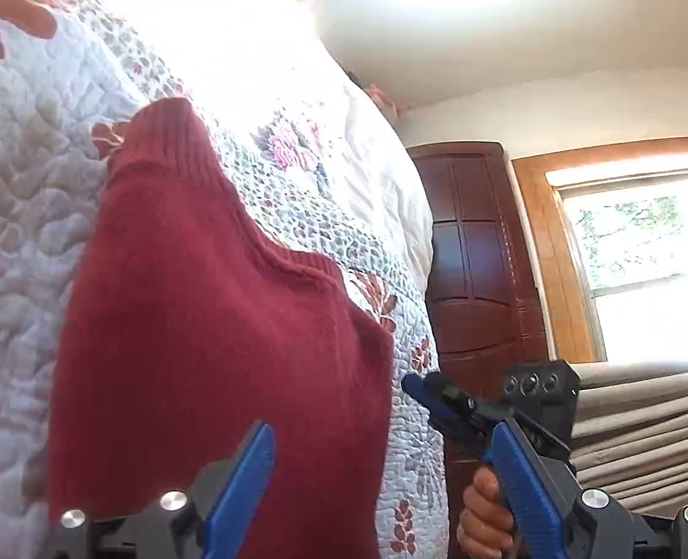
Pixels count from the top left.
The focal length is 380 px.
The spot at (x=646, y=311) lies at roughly 1.1 metres from the camera.
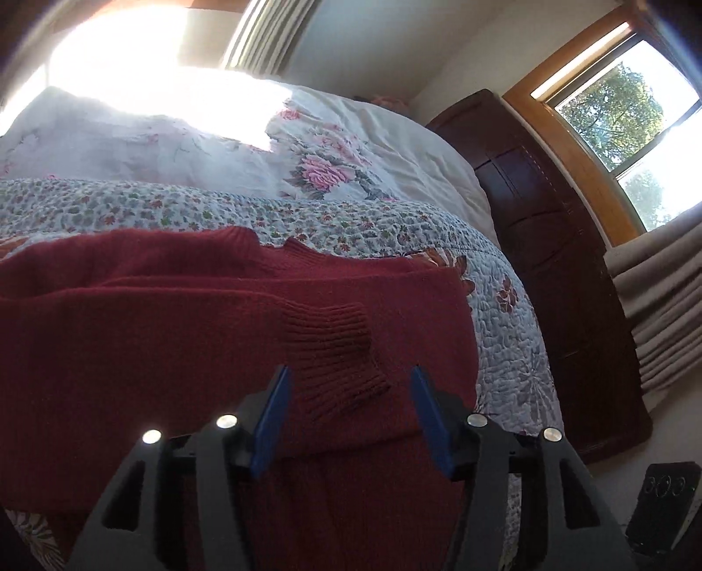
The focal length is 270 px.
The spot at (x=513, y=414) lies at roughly 0.4 metres from the camera.
